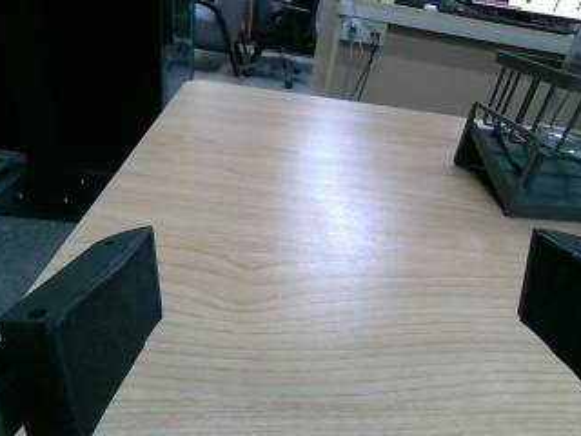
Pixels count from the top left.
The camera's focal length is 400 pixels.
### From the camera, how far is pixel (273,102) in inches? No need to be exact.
18 in.

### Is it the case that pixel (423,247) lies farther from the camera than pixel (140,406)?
Yes.

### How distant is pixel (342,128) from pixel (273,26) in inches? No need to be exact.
122 in.

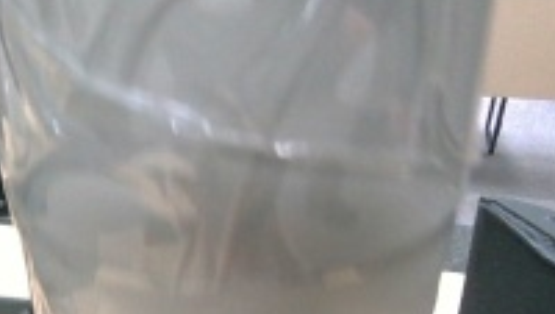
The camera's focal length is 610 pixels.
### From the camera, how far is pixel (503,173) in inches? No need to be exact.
74 in.

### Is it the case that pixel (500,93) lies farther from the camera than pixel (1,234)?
Yes.

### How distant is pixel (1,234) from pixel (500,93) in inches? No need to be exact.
51 in.

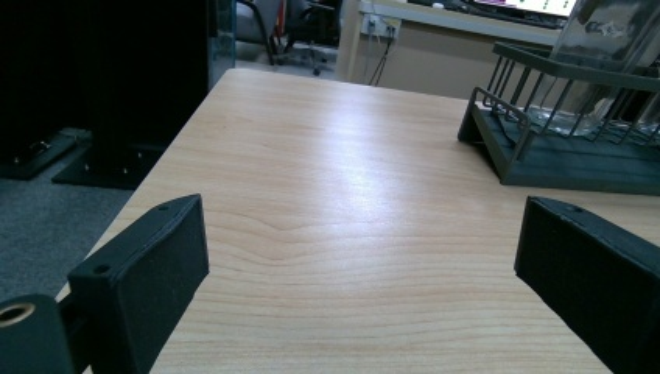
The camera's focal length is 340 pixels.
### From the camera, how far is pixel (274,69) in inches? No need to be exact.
118 in.

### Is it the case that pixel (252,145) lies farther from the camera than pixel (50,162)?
No.

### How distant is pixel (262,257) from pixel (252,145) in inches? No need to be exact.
5 in.

